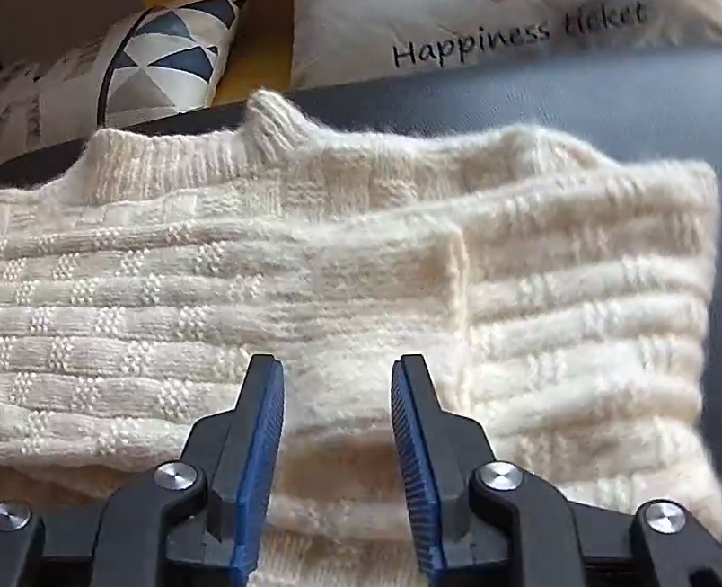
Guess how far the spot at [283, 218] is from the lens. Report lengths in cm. Approx. 22.6 centimetres.
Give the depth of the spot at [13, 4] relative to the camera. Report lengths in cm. Approx. 77.5 centimetres.
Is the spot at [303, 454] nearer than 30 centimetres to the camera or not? Yes.
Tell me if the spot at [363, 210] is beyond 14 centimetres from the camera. Yes.
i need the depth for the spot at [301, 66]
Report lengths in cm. Approx. 58.3 centimetres.
